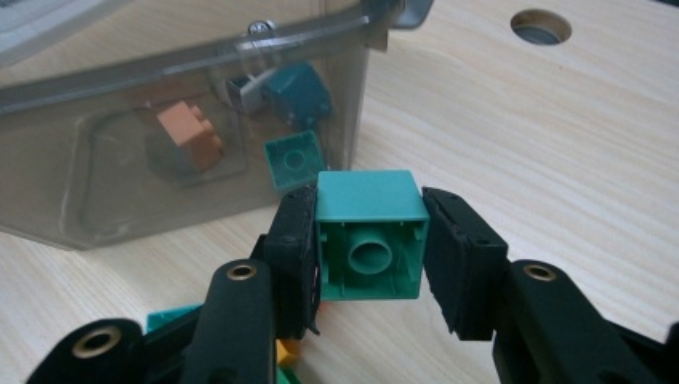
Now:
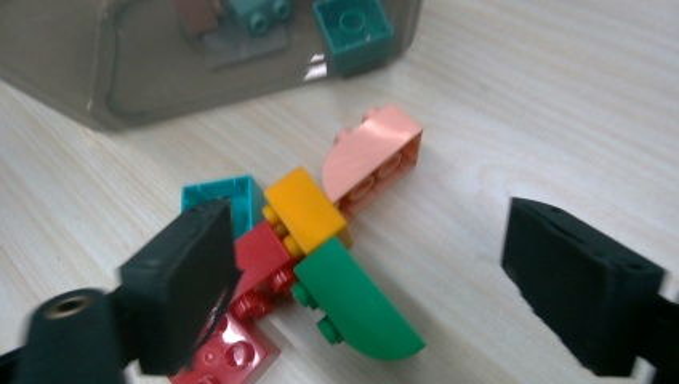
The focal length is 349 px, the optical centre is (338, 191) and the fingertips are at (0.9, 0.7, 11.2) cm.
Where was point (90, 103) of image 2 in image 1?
[63, 222]
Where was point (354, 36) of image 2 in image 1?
[296, 173]
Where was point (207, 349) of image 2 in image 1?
out of view
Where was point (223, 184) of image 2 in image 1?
[184, 310]
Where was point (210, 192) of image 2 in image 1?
[172, 317]
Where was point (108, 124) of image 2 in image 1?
[78, 240]
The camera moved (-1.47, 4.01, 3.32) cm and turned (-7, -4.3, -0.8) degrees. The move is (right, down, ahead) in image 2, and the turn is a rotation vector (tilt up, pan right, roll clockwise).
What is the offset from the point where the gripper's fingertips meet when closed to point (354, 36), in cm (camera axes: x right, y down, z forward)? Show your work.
Same point in image 1: (296, 173)
Lens distortion: small
Without the rotation = (296, 173) rotated by (7, 4.3, 0.8) degrees = (323, 130)
Parallax in y = 130 - 36 = 94 px
Pixels from centre = 130 - 191 = -61 px
Depth = (focal length * move down - pixels from centre * move ahead) / parallax = (349 * 4.01 - (-61) * 3.32) / 94 = (1399.49 - (-202.52)) / 94 = 1602.01 / 94 = 17.0 cm
Right of the camera = (x - centre x) * depth / focal length = (354 - 338) * 17.0 / 349 = 0.8 cm
Down from the camera = (y - centre y) * depth / focal length = (36 - 191) * 17.0 / 349 = -7.6 cm
From the fingertips = (right, down, depth) - fingertips = (0.8, -7.6, 17.0) - (0.9, 0.7, 11.2) = (-0.1, -8.3, 5.8) cm
Is that point where the fingertips would close? no
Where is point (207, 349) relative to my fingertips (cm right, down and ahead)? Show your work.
Same point in image 1: out of view, so can't triangulate
Estimated depth: about 12.8 cm
Right of the camera = (x - centre x) * depth / focal length = (207 - 338) * 12.8 / 349 = -4.8 cm
Down from the camera = (y - centre y) * depth / focal length = (349 - 191) * 12.8 / 349 = 5.8 cm
From the fingertips = (right, down, depth) - fingertips = (-4.8, 5.8, 12.8) - (0.9, 0.7, 11.2) = (-5.7, 5.1, 1.6) cm
Is that point where the fingertips would close? no
